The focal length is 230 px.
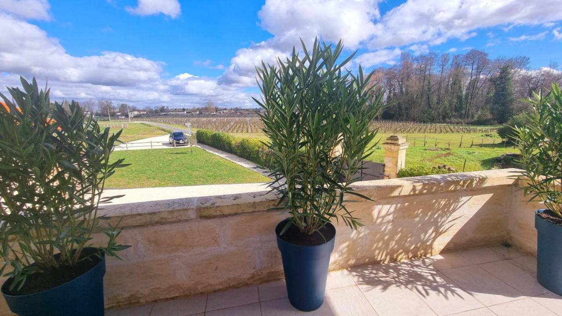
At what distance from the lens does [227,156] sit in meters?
14.1

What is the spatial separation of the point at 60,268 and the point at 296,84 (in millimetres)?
1621

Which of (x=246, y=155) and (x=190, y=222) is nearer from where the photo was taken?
(x=190, y=222)

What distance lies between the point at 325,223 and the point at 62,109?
157cm

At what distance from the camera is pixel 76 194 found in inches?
44.8

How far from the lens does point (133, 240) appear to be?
1.49 metres

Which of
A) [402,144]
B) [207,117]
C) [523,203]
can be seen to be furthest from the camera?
[207,117]

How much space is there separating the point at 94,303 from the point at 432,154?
13.7 metres

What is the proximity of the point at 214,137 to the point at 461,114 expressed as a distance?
1290 inches

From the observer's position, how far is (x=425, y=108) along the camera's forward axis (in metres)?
31.9

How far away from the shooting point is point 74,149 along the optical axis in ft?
3.54

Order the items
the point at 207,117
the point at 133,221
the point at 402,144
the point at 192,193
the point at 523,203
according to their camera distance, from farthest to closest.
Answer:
the point at 207,117
the point at 192,193
the point at 402,144
the point at 523,203
the point at 133,221

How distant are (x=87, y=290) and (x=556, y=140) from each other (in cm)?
296

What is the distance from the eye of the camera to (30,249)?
107 centimetres

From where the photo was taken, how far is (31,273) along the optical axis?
1.07 meters

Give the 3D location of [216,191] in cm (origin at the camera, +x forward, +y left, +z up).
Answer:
(712, 202, -105)

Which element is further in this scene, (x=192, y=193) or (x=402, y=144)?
(x=192, y=193)

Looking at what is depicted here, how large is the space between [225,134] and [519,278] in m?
15.9

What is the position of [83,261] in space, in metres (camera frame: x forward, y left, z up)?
(1.27, 1.11, -0.58)

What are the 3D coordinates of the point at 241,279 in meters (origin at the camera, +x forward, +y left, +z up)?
(1.73, 0.30, -0.92)

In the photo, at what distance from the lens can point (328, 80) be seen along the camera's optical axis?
4.19 feet

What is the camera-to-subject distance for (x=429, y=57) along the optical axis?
113 feet

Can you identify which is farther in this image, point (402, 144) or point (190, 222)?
point (402, 144)
